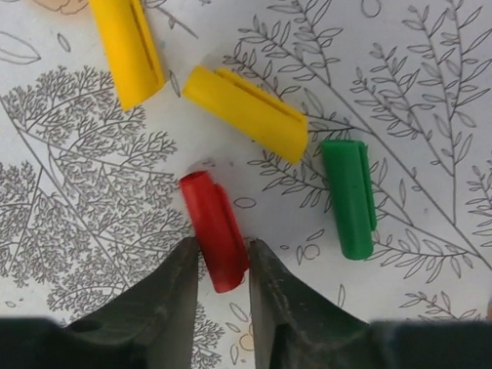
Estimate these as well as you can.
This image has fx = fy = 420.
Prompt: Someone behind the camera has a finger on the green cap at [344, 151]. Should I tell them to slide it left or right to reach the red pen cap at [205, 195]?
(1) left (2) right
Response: 1

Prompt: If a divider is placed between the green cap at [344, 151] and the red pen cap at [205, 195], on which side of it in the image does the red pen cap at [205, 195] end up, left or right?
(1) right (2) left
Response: 2

